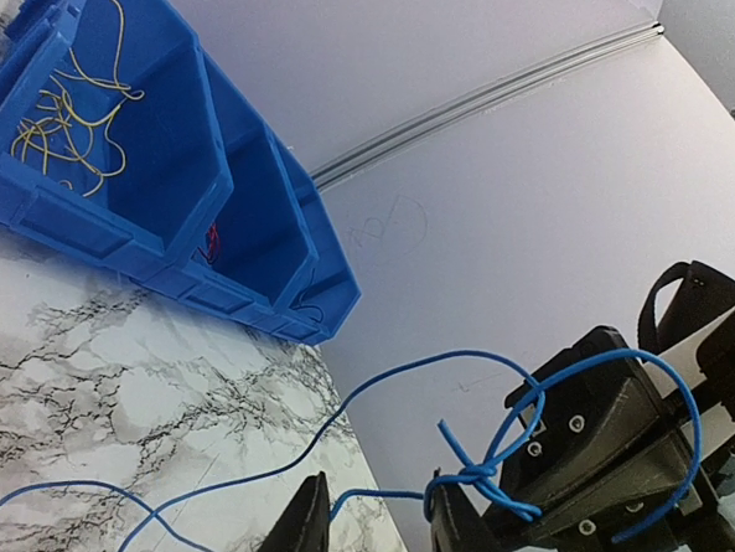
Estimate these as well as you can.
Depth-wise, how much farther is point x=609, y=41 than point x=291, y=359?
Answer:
Roughly 0.174 metres
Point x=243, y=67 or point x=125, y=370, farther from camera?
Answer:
Point x=243, y=67
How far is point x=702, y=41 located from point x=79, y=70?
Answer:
Roughly 1.102 metres
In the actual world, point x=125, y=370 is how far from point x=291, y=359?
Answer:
Roughly 0.268 metres
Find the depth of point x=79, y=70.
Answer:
Roughly 0.285 metres
